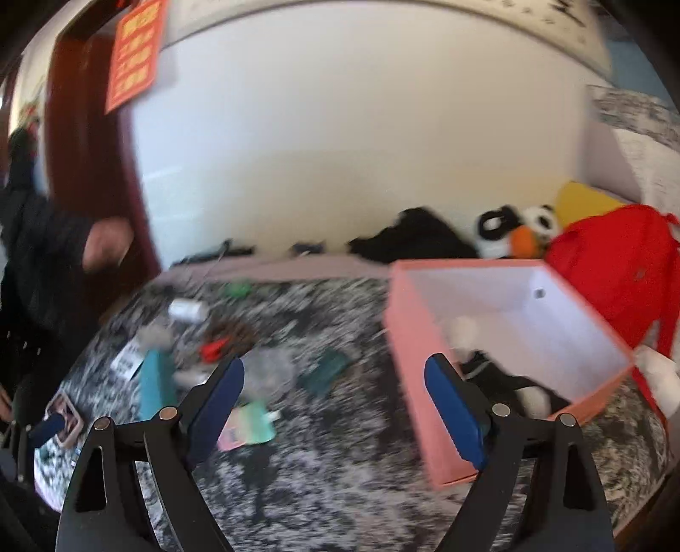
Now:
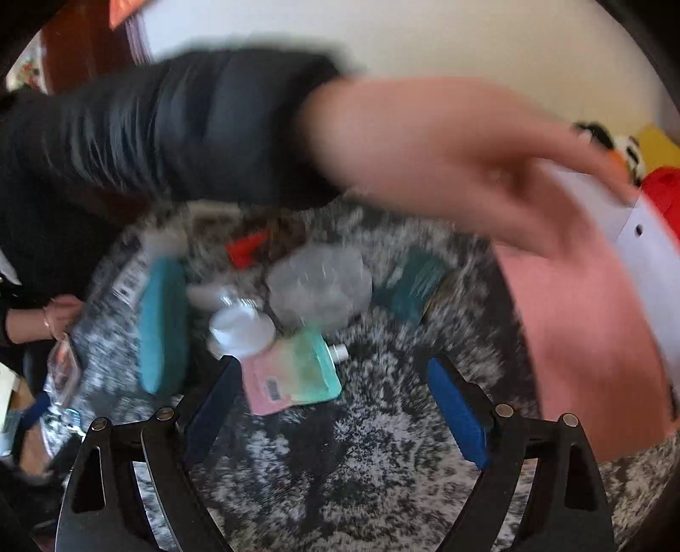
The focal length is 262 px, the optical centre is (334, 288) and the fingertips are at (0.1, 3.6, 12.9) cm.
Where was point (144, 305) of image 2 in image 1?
[144, 380]
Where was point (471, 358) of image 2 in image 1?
[362, 416]
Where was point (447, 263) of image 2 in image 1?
[350, 356]
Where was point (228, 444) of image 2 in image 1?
[205, 470]
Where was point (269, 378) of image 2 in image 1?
[231, 429]
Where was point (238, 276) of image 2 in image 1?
[208, 367]
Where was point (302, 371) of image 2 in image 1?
[251, 425]
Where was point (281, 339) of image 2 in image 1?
[238, 407]
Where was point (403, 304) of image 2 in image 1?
[316, 385]
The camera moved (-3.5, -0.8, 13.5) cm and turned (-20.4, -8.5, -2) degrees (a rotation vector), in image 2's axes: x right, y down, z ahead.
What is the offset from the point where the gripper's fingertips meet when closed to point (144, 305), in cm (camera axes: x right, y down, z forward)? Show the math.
Match in image 1: (144, 380)
Lens distortion: too large to triangulate
Depth by eye ≈ 22.0 cm
Right of the camera ≈ -19.7 cm
Down from the camera ≈ 1.8 cm
From the fingertips = (right, down, depth) − fingertips = (-19.7, 1.8, 22.0) − (0.1, 3.6, 12.9) = (-19.8, -1.8, 9.1) cm
Would closing now pinch that exact spot? no
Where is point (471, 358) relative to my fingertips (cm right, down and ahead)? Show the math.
Match in image 1: (362, 416)
Lens distortion: too large to triangulate
Depth by eye ≈ 18.7 cm
Right of the camera ≈ 11.2 cm
Down from the camera ≈ 5.7 cm
From the fingertips = (right, down, depth) − fingertips = (11.2, 5.7, 18.7) − (0.1, 3.6, 12.9) = (11.1, 2.1, 5.8) cm
Would closing now pinch that exact spot? no
